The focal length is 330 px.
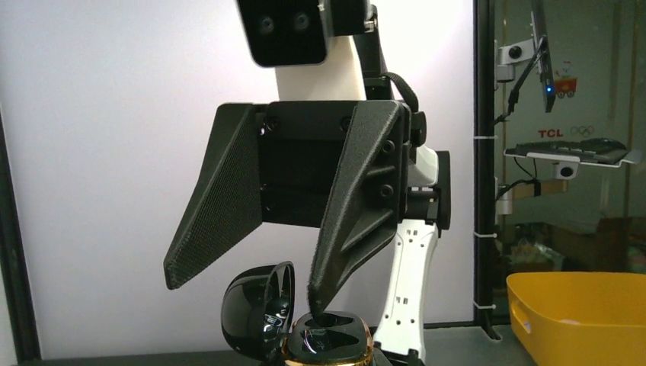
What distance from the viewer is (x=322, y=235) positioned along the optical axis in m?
0.12

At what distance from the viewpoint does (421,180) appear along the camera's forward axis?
46.8 centimetres

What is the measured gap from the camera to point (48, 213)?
0.70 metres

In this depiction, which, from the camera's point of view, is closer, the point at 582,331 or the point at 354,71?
the point at 354,71

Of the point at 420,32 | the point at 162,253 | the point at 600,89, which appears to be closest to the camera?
the point at 420,32

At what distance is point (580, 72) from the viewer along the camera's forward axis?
224.2 centimetres

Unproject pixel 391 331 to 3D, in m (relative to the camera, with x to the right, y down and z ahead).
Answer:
(0.085, 0.188, 0.426)

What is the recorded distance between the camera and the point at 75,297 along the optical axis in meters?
0.72

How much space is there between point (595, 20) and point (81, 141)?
2.95 meters

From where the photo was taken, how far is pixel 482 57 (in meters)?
0.65

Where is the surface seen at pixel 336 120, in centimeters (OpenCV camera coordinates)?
(0.5, -3.2, 16.4)

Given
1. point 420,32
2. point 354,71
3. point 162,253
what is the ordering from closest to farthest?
point 354,71 < point 420,32 < point 162,253

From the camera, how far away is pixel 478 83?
0.66m

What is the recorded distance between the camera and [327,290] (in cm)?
10.9

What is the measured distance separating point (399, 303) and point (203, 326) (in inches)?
19.30

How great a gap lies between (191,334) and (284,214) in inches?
27.30

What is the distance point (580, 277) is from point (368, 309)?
44.4 centimetres

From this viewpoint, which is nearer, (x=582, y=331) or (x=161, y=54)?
(x=582, y=331)

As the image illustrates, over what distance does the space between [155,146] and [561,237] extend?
2961mm

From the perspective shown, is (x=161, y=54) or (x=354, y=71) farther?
(x=161, y=54)

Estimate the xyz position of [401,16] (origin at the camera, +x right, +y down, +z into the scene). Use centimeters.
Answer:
(14.9, -33.5, 65.3)

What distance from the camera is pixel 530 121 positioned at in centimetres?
230.7

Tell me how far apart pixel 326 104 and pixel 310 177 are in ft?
0.12
